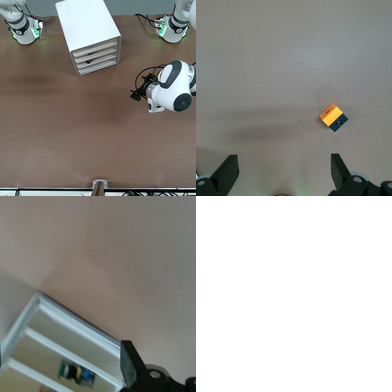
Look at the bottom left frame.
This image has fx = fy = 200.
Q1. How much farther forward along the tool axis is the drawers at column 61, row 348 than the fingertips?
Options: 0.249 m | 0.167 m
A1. 0.249 m

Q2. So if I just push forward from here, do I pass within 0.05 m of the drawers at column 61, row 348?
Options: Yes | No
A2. No

